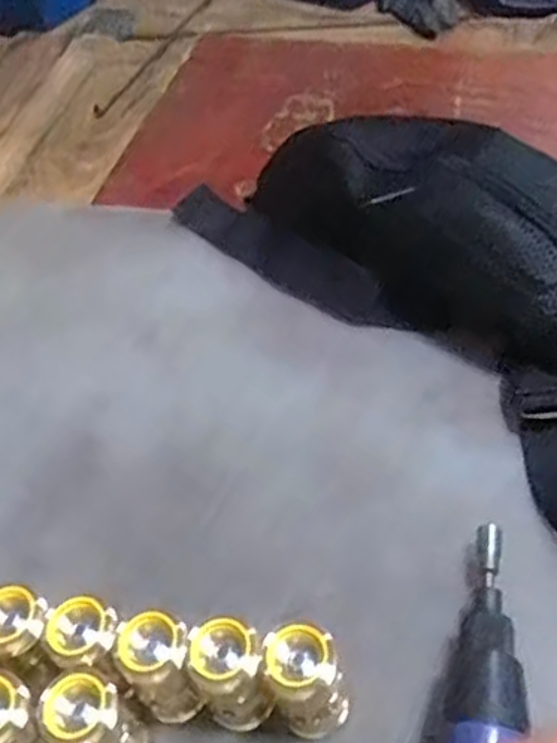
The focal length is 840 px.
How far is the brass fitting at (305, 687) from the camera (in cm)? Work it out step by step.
Edges: (289, 624), (317, 739)
Real size ≈ 5.2 cm
Size in pixels = √((317 - 289)² + (739 - 624)²) = 118 px
Distance from the camera = focal length · real size / size in pixels = 840 · 5.2 / 118 = 37.0 cm
